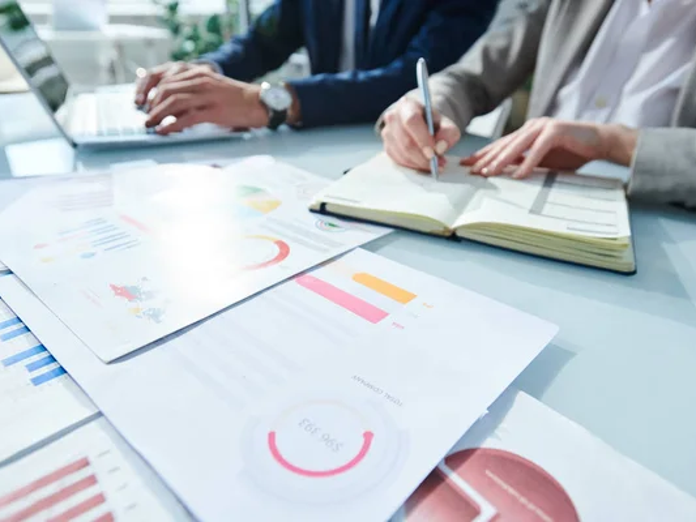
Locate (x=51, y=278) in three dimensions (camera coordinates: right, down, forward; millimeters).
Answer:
(-240, 14, 380)

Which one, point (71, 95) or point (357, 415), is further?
point (71, 95)

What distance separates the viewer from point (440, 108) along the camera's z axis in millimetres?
767

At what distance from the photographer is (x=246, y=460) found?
0.23m

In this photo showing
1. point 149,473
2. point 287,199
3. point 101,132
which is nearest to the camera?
point 149,473

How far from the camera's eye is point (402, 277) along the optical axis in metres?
0.41

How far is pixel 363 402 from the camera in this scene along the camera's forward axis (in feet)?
0.87

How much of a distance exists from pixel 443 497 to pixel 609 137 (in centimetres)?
59

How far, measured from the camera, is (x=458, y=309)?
360 millimetres

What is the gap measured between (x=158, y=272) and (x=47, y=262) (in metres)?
0.10

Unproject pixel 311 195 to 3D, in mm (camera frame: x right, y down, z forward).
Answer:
(-46, -82, 586)

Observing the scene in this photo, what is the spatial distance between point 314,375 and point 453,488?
10 cm

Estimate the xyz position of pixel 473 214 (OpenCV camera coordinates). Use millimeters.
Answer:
(133, -49, 495)

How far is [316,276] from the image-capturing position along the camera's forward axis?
1.34ft

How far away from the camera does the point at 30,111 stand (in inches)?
36.3

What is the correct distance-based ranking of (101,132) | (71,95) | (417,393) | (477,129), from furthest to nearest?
(477,129) → (71,95) → (101,132) → (417,393)

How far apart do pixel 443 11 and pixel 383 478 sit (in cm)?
102

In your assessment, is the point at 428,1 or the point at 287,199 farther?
the point at 428,1

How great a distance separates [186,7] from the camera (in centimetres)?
332

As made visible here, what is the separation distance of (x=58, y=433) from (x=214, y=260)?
7.9 inches

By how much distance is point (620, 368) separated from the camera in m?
0.32

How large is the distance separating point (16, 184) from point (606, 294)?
67 centimetres

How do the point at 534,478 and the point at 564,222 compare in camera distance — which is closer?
the point at 534,478
